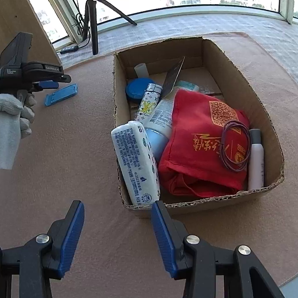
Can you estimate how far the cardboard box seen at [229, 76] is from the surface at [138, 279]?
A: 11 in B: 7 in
A
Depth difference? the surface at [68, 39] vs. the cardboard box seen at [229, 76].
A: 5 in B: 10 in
B
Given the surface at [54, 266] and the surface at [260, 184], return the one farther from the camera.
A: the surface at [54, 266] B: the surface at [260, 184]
B
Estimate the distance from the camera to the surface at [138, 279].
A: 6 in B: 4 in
A
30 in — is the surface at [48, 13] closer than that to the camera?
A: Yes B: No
A
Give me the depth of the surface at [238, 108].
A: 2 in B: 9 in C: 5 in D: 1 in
B
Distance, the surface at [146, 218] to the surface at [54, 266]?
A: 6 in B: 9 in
A
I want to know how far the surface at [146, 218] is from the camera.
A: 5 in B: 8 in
B
